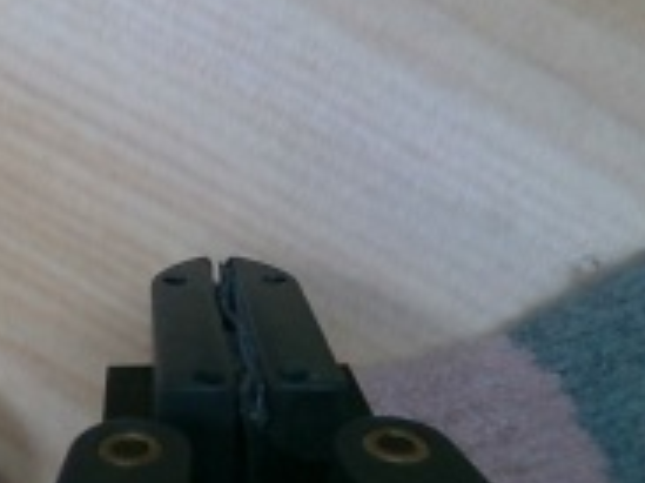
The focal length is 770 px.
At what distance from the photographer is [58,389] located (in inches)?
4.56

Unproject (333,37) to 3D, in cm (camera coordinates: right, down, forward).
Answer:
(0.1, -3.4, 13.2)

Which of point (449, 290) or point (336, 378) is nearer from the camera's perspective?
point (336, 378)

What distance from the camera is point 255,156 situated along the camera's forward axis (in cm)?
12.7

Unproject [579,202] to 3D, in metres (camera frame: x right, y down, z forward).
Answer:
(0.039, -0.006, 0.133)

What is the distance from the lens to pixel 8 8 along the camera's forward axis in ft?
0.413

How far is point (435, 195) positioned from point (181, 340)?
6.0 cm

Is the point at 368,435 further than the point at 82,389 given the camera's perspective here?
No

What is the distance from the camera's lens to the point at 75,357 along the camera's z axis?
0.117 meters

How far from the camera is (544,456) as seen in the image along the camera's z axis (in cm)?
12.5

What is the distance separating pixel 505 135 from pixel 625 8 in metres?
0.029

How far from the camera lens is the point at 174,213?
0.124m

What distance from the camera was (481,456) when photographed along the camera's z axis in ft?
0.403

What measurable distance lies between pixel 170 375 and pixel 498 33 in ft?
0.289

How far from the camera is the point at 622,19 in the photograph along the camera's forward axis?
0.457ft

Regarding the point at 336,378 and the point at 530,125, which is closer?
the point at 336,378

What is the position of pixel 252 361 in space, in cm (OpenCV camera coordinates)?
(-0.8, 1.3, 8.2)

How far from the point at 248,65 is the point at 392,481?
8.2 cm

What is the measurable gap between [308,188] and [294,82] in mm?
18

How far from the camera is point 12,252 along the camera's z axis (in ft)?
0.389
